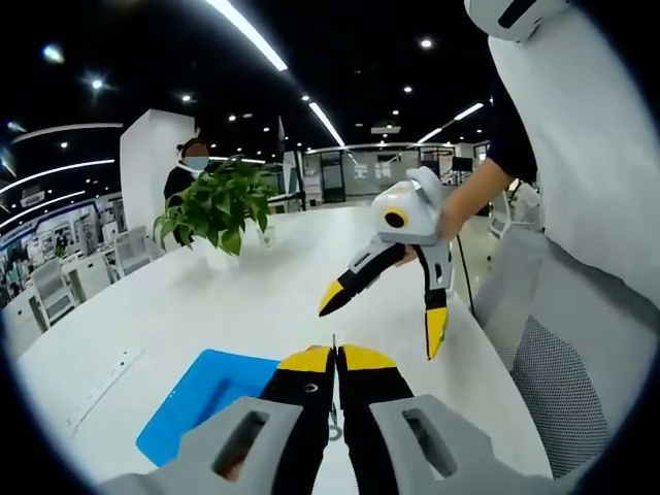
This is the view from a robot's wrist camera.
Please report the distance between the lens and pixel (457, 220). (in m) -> 0.257 metres.
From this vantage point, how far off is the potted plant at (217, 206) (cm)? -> 50.3 centimetres.
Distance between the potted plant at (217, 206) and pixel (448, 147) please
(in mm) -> 6430 millimetres.
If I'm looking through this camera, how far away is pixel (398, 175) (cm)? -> 534.6 centimetres.
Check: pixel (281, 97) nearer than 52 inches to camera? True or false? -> False.
